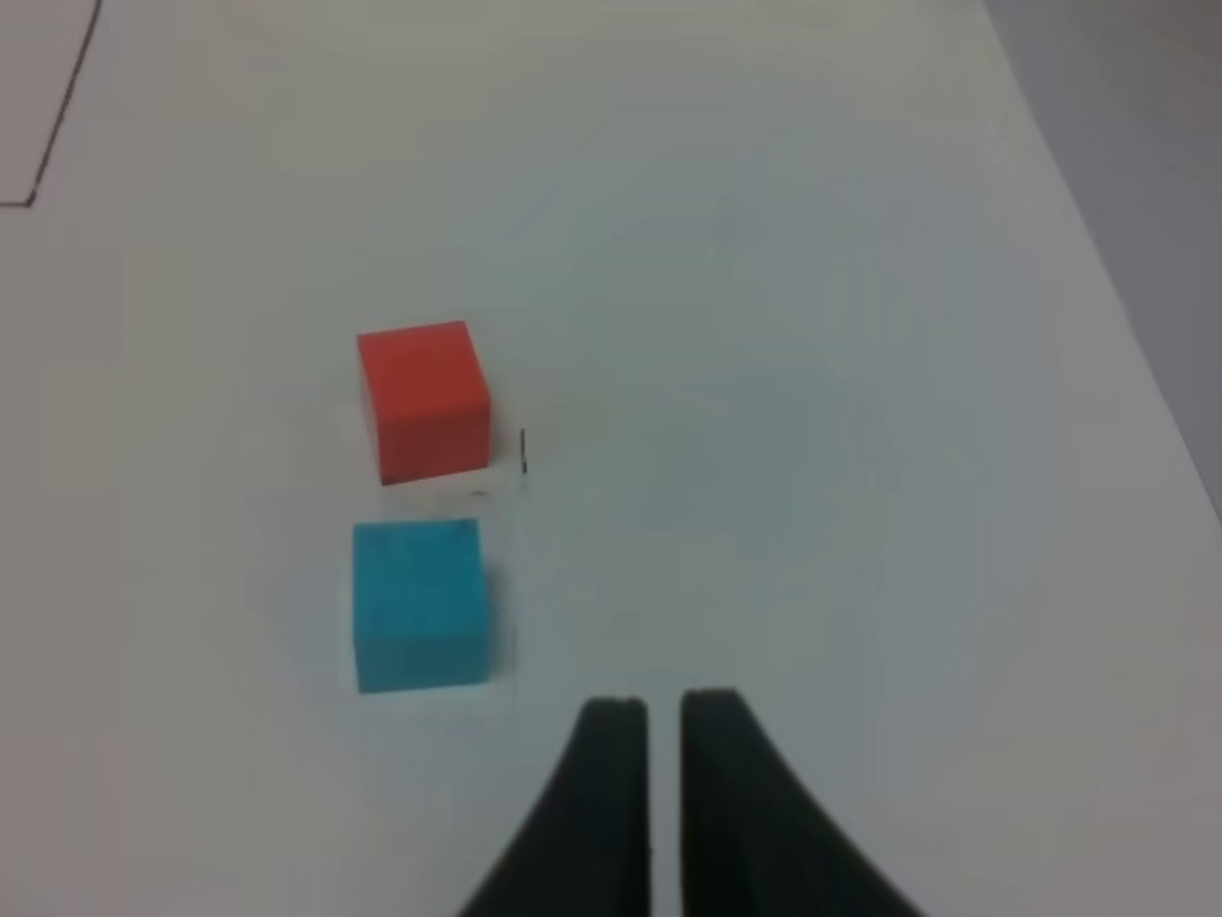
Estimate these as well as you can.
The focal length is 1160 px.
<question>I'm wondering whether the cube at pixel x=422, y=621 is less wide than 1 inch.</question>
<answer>no</answer>
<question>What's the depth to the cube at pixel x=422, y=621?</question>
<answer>0.356 metres</answer>
